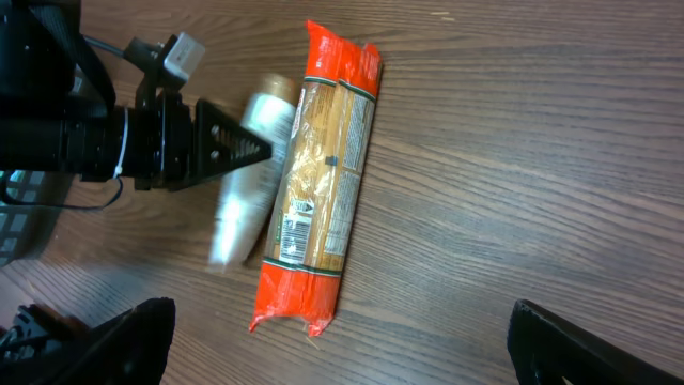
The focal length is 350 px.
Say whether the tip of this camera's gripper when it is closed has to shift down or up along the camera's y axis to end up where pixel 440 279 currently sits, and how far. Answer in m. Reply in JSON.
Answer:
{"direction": "down", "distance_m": 0.047}

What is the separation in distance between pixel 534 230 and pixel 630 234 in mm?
67

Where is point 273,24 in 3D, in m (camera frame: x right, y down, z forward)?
(-0.086, -0.218, 0.451)

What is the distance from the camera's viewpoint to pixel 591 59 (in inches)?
12.00

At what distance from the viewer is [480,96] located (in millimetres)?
335

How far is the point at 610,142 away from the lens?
0.288 m

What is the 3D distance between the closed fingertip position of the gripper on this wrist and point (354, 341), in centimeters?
26.9

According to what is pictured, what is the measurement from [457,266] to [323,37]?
0.832 ft

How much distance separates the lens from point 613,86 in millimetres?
295

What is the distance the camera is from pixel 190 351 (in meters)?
0.408

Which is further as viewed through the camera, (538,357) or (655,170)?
(655,170)

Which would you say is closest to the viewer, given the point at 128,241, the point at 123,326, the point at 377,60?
the point at 123,326

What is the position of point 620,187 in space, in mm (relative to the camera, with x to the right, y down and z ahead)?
(230, -3, 280)

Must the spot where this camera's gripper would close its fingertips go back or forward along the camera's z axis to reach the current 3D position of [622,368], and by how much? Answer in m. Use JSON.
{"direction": "back", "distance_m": 0.036}

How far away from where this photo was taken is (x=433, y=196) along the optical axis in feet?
1.098

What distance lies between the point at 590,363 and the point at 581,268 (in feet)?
0.870

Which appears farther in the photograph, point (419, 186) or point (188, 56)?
point (419, 186)

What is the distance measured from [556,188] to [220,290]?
14.36 inches

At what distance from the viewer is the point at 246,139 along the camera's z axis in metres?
0.318

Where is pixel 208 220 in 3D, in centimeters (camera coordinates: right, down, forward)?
(-16.2, 3.7, 43.2)

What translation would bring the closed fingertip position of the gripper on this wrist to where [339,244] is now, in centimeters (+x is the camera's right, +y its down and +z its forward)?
(0.1, 1.7, 24.3)

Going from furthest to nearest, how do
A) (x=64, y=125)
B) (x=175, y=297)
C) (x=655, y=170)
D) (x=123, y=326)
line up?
1. (x=175, y=297)
2. (x=655, y=170)
3. (x=64, y=125)
4. (x=123, y=326)

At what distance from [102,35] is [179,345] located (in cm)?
53.2

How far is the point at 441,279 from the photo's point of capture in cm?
31.8

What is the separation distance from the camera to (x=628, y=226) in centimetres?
27.4

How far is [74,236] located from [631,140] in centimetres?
69.8

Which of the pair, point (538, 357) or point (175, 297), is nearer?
point (538, 357)
